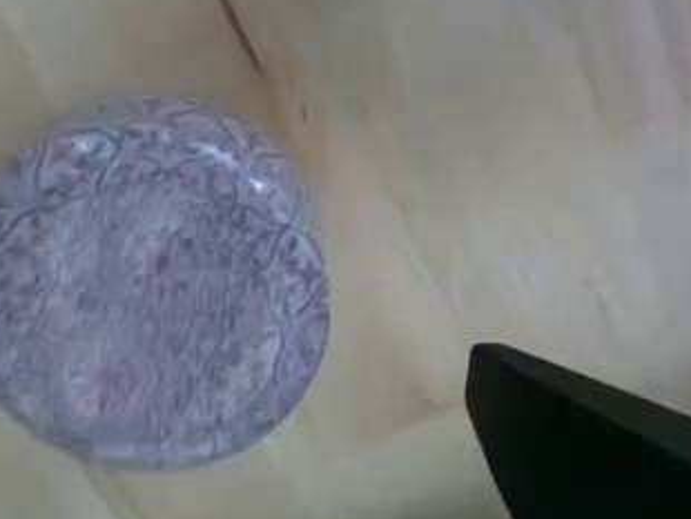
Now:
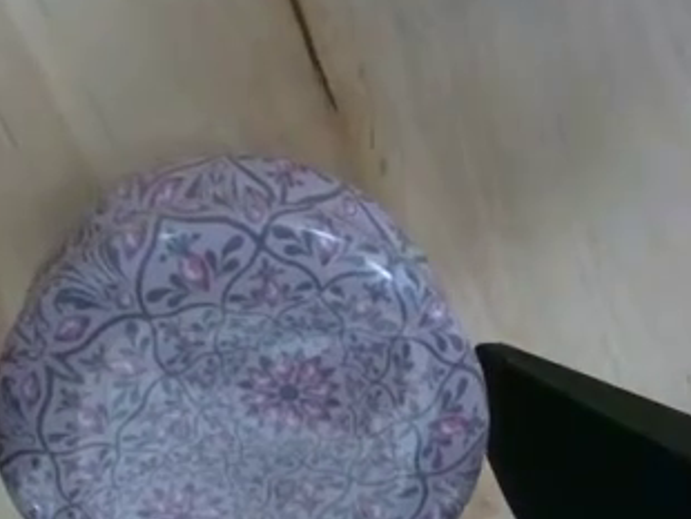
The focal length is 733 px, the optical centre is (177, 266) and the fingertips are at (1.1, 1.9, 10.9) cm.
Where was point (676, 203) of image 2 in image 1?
[552, 135]
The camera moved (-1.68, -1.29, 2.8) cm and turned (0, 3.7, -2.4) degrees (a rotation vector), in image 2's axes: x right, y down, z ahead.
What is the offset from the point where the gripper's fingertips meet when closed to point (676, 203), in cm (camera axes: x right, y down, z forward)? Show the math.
In image 1: (552, 135)
Lens distortion: small
With the camera's turn undone = (552, 135) rotated by (0, -3.7, 2.4) degrees = (499, 153)
Parallax in x = 499 - 676 = -177 px
Pixels from centre = 499 - 177 = 322 px
Depth = (focal length * move right - pixels from centre * move ahead) / parallax = (733 * (-1.68) - 322 * 2.8) / (-177) = (-1231.44 - 901.6) / (-177) = -2133.04 / (-177) = 12.1 cm
Right of the camera = (x - centre x) * depth / focal length = (676 - 177) * 12.1 / 733 = 8.2 cm
Down from the camera = (y - centre y) * depth / focal length = (203 - 266) * 12.1 / 733 = -1.0 cm
Offset = (right, down, depth) - fingertips = (8.2, -1.0, 12.1) - (1.1, 1.9, 10.9) = (7.1, -2.9, 1.2) cm
Between the fingers? no
